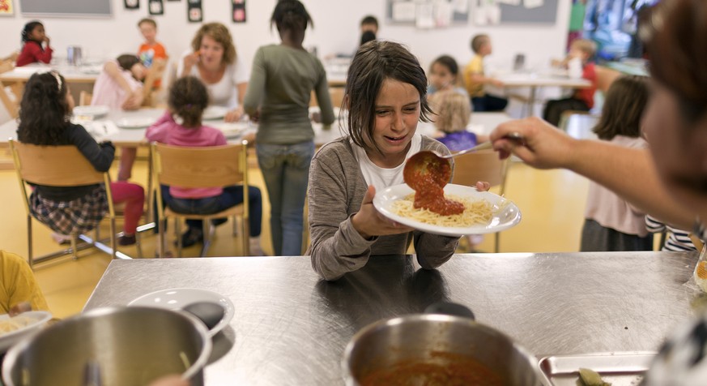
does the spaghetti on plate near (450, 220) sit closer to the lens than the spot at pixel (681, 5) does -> No
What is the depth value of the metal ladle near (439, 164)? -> Around 1.53 meters
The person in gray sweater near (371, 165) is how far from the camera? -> Around 1.63 meters
